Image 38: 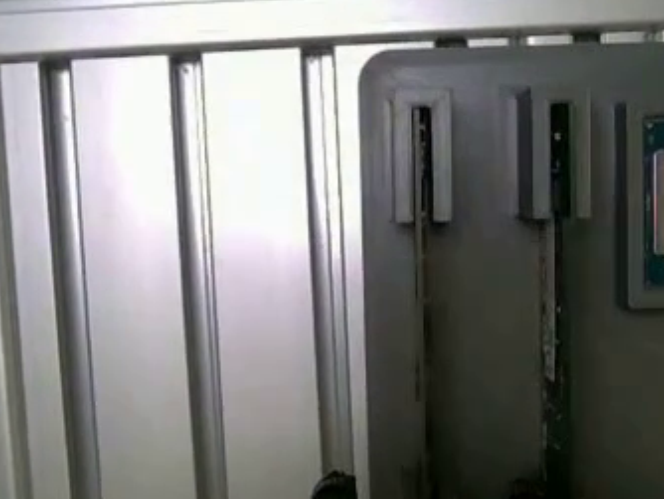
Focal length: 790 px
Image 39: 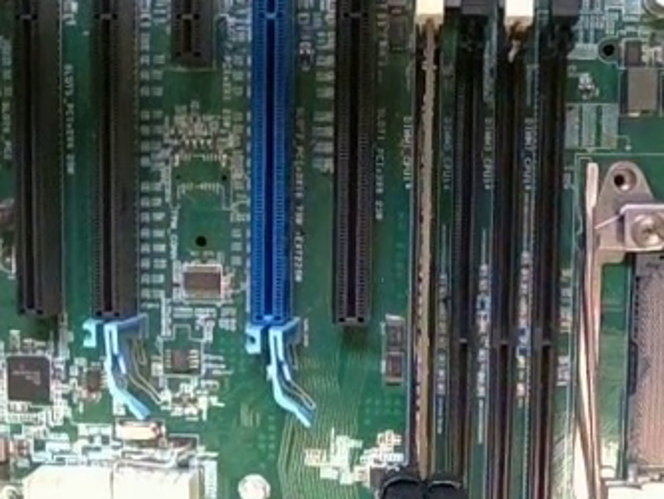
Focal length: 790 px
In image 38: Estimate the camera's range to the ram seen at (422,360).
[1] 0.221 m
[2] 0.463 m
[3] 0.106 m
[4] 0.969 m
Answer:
[1] 0.221 m
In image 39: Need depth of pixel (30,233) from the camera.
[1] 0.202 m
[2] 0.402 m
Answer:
[1] 0.202 m
